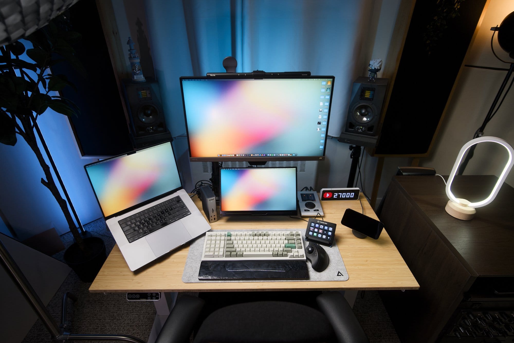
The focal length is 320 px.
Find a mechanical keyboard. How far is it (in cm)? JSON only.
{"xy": [253, 245], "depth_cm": 120.7}
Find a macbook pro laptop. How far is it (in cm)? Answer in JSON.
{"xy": [145, 203], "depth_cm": 128.6}
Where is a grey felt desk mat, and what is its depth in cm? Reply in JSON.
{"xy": [314, 276], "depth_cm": 112.7}
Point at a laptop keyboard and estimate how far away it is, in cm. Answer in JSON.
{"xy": [153, 218], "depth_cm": 125.2}
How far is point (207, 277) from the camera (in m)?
1.11
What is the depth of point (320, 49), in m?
1.64
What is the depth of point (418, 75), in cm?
164.6
